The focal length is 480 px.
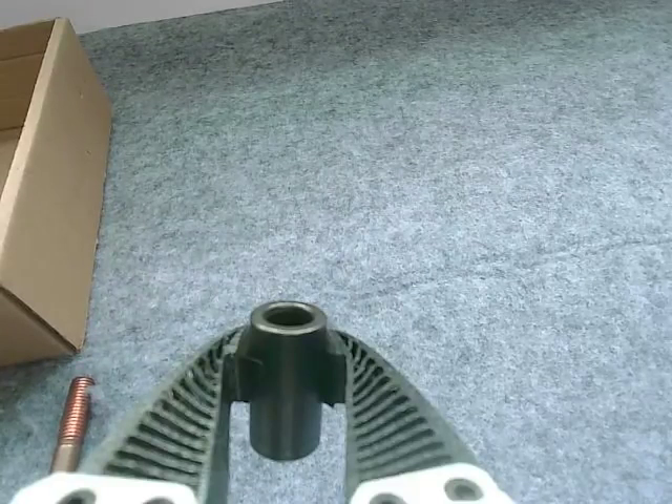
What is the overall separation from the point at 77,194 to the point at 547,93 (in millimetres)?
282

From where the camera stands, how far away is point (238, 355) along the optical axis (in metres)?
0.12

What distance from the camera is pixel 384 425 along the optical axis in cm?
9.2

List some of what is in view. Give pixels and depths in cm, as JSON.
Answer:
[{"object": "box wall", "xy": [47, 200], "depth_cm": 21.4}]

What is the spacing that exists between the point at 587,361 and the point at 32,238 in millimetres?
236

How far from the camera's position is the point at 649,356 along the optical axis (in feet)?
0.66

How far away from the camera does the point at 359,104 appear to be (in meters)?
0.31

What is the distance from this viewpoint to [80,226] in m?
0.24

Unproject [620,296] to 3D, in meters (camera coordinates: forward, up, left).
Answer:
(0.218, -0.024, -0.132)

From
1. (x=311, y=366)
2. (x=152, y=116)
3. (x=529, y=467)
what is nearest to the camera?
(x=311, y=366)

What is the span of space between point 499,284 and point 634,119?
0.15 meters

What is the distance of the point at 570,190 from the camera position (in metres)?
0.26

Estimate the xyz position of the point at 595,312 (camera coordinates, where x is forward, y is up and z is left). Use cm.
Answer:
(21.5, -3.1, -11.9)

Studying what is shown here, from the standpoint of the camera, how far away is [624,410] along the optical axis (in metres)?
0.19

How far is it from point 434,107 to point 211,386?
252 mm

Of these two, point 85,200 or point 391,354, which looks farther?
point 85,200

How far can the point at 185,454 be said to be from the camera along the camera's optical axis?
0.08 metres

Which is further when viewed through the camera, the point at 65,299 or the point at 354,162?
the point at 354,162
